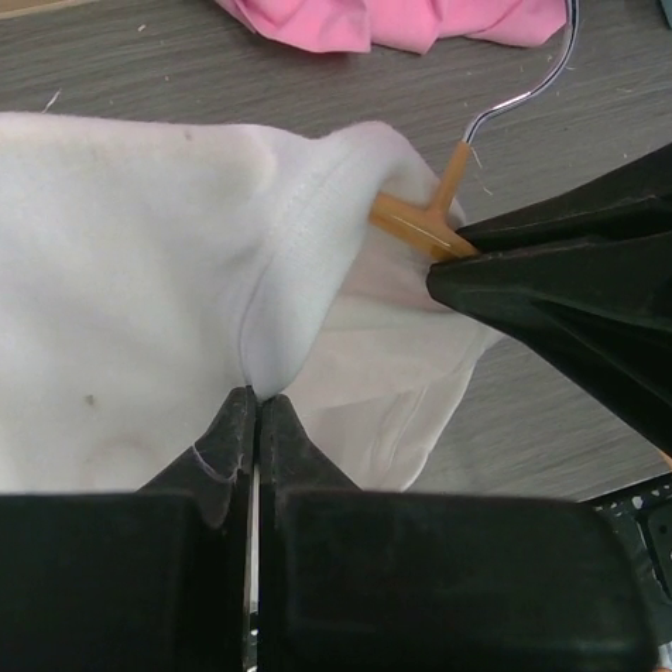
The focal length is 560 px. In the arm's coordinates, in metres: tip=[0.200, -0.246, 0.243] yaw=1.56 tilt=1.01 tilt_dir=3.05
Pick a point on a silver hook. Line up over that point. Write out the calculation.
Silver hook: pixel (499, 109)
Going straight down, the gripper lands at: (218, 407)
Error right in the image ≈ 0.208 m
Error up in the image ≈ 0.224 m
Image right, in the arm's axes = (cos(yaw), sin(yaw)) = (cos(1.56), sin(1.56)) = (0.011, 1.000)
Image up, in the arm's axes = (-sin(yaw), cos(yaw)) = (-1.000, 0.011)
Move = error right · image right + error up · image up = 0.208 · (0.011, 1.000) + 0.224 · (-1.000, 0.011) = (-0.222, 0.210) m
New position = tip + move = (0.200, -0.246) + (-0.222, 0.210) = (-0.022, -0.036) m
Length of the move = √((-0.222)² + 0.210²) = 0.306 m
Lined up before moving (within 0.02 m)? 0.306 ≥ 0.02, so no
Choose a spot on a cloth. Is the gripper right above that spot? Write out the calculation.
Cloth: pixel (308, 24)
Going straight down, the gripper lands at: (218, 407)
Error right in the image ≈ 0.055 m
Error up in the image ≈ 0.260 m
Image right, in the arm's axes = (cos(yaw), sin(yaw)) = (cos(1.56), sin(1.56)) = (0.011, 1.000)
Image up, in the arm's axes = (-sin(yaw), cos(yaw)) = (-1.000, 0.011)
Move = error right · image right + error up · image up = 0.055 · (0.011, 1.000) + 0.260 · (-1.000, 0.011) = (-0.259, 0.058) m
New position = tip + move = (0.200, -0.246) + (-0.259, 0.058) = (-0.059, -0.188) m
Length of the move = √((-0.259)² + 0.058²) = 0.265 m
Lined up (within 0.02 m)? 0.265 ≥ 0.02, so no
